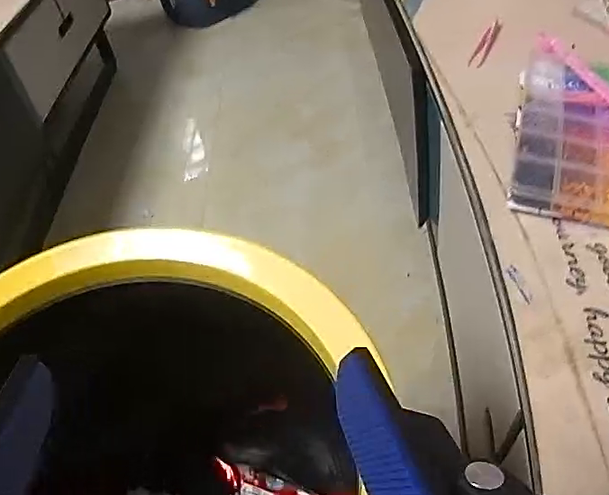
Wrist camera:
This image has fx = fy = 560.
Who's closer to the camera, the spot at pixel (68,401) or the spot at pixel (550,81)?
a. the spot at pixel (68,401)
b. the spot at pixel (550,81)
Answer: a
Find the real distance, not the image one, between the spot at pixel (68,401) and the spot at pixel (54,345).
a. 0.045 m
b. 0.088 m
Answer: a
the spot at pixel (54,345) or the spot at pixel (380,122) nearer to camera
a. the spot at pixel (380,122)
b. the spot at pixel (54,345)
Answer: b
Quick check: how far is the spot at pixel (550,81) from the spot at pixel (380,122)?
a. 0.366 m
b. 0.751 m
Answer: b
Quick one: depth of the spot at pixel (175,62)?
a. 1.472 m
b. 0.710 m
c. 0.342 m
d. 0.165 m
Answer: a
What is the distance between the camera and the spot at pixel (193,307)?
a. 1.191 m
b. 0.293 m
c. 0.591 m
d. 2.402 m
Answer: b
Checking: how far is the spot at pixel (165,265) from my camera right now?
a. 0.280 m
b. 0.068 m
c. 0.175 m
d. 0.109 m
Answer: a
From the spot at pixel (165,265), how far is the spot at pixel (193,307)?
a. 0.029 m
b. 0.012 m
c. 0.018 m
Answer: a
